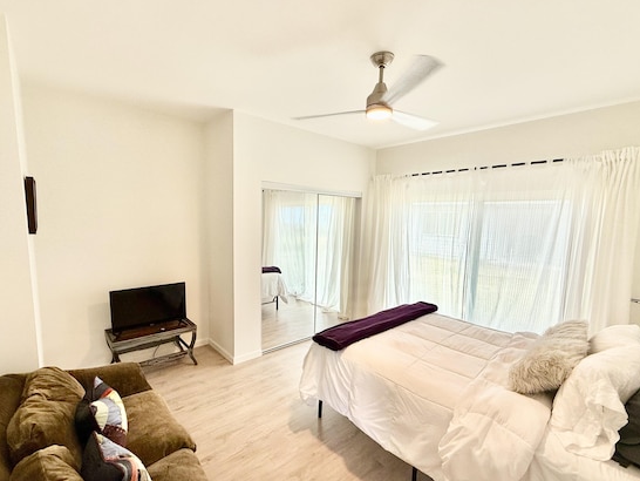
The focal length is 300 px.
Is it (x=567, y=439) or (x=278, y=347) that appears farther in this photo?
(x=278, y=347)

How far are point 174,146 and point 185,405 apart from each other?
2.50 metres

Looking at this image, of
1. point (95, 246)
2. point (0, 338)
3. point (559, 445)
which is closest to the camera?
point (559, 445)

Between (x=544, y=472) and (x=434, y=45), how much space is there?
7.26 ft

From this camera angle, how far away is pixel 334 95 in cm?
256

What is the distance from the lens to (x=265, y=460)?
1.90 metres

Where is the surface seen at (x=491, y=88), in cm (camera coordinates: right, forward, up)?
(130, 242, 115)

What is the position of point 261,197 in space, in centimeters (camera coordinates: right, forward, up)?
(-63, 320, 44)

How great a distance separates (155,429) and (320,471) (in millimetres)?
1045

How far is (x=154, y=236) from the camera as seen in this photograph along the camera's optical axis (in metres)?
3.06

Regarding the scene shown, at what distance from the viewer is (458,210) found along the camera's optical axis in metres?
3.51

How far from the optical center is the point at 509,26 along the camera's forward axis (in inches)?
66.0

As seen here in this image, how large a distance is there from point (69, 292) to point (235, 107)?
2.26 m

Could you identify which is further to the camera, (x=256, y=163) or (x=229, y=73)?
(x=256, y=163)

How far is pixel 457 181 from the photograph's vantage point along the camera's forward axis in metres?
3.52

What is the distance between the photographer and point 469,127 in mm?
3375

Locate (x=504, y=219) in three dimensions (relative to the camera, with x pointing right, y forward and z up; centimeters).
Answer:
(187, 318, 20)

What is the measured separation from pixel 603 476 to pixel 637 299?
2.04 m

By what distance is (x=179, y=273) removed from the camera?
10.7 feet

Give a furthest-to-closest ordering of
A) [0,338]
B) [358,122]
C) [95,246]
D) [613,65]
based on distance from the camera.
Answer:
[358,122] > [95,246] > [613,65] > [0,338]

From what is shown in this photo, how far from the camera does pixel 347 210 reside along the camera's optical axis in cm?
426

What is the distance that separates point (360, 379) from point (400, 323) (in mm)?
786

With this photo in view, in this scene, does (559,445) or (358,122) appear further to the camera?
(358,122)
